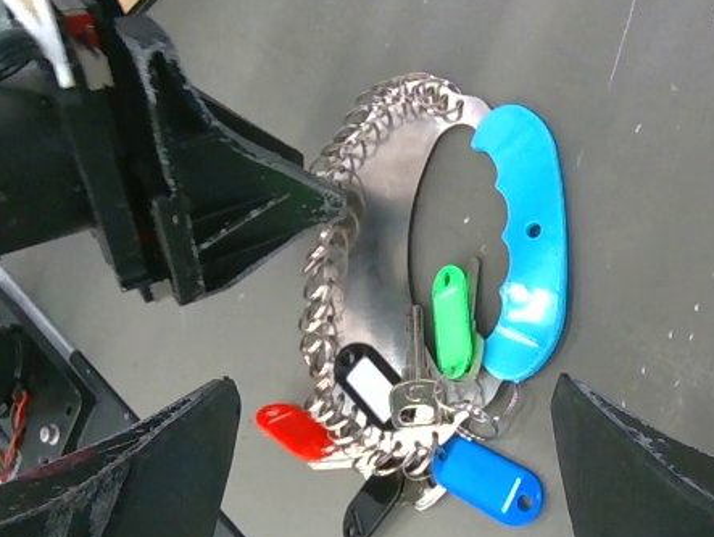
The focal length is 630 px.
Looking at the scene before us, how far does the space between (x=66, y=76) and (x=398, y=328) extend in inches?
6.39

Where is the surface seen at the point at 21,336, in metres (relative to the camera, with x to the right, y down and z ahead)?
(-0.241, 0.049, 0.472)

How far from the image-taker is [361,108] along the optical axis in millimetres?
324

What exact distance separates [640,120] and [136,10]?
381 millimetres

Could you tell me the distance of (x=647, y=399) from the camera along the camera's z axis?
0.214 m

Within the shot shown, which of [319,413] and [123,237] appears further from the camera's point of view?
[319,413]

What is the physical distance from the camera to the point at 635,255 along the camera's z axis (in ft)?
0.745

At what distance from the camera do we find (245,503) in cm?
32.4

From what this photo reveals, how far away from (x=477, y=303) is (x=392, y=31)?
151mm

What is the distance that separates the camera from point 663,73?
23.5 cm

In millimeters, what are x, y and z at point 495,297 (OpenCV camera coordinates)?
(58, 12, 259)

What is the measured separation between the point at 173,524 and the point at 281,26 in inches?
12.97

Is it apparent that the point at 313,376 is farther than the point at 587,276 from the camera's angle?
Yes

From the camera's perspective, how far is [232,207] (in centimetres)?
24.9

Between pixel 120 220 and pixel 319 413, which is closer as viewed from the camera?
pixel 120 220

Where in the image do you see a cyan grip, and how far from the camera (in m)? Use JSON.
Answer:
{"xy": [527, 237], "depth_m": 0.249}

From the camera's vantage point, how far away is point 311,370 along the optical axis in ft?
0.998

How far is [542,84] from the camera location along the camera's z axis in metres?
0.267

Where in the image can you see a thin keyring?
(484, 418)
